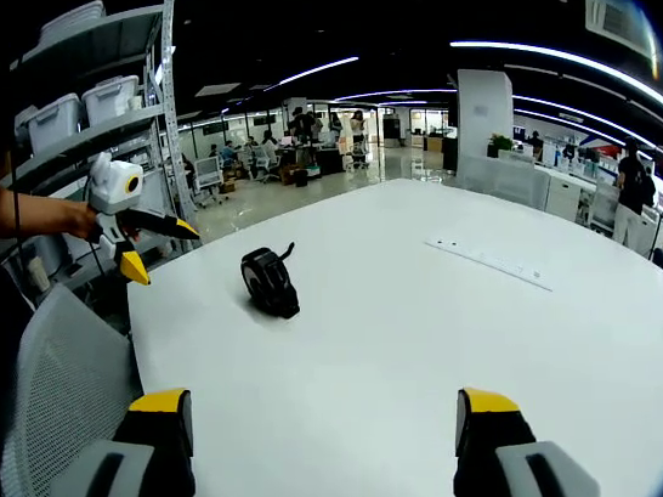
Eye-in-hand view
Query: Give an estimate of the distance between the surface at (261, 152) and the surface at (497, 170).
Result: 190.4 inches
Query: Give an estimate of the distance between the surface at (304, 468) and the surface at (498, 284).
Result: 16.0 inches
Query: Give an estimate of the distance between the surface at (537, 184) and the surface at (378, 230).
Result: 30.5 inches
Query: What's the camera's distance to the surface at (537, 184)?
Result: 30.5 inches
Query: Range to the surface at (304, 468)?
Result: 6.4 inches
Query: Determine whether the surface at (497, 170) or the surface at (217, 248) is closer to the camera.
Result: The surface at (217, 248)
